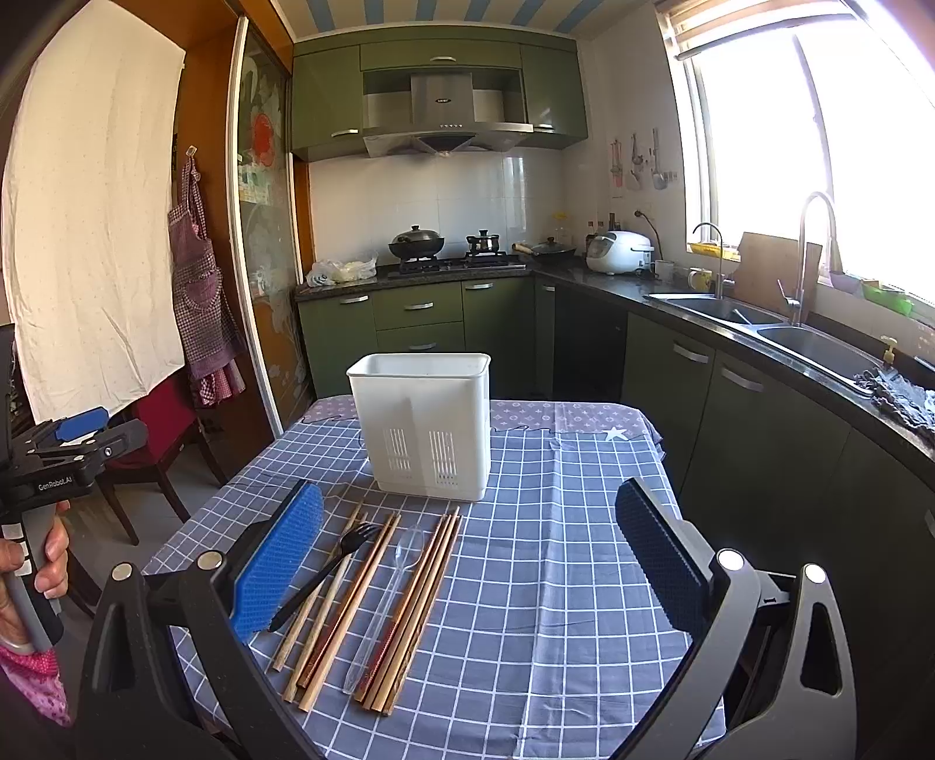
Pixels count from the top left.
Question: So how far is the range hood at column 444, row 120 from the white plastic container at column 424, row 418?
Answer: ~202.4 centimetres.

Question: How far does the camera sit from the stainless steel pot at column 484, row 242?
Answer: ~200.4 centimetres.

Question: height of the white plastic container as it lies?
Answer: ~15.8 centimetres.

